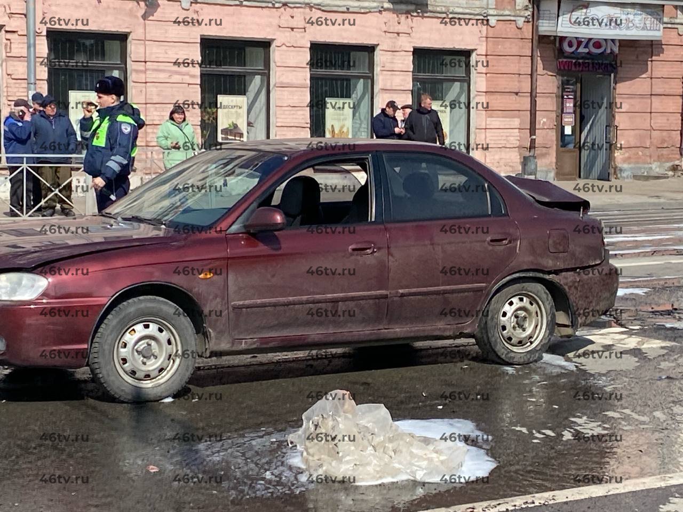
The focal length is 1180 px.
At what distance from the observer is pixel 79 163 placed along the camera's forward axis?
17.4 metres

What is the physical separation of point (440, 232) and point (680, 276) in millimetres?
5402

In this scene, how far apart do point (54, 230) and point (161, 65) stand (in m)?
15.8

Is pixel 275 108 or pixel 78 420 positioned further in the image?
pixel 275 108

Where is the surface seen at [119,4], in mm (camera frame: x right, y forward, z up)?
(-4149, 21938, 4696)

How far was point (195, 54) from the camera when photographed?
75.0 ft

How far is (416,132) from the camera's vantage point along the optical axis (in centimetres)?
1975

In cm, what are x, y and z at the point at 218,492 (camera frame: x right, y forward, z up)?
(-54, 519, -105)

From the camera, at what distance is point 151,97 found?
2247cm

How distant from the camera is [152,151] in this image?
74.3 ft

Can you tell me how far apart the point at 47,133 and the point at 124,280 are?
1144cm

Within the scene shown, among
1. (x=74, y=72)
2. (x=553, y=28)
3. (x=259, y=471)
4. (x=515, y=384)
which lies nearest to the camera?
(x=259, y=471)

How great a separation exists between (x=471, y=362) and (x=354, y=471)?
2913 mm

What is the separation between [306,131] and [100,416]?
18392 millimetres

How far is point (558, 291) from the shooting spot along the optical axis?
814 cm

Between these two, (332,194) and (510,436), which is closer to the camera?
(510,436)

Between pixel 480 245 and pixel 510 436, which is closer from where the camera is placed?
pixel 510 436

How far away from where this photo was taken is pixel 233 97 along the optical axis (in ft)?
78.2

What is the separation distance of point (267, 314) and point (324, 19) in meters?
18.2

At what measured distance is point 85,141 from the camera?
19.9 meters

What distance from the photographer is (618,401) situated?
23.0 ft

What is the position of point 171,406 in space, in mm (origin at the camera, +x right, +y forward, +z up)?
(-980, 6777, -869)

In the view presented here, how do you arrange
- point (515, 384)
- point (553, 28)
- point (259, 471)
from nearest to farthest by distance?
point (259, 471) → point (515, 384) → point (553, 28)
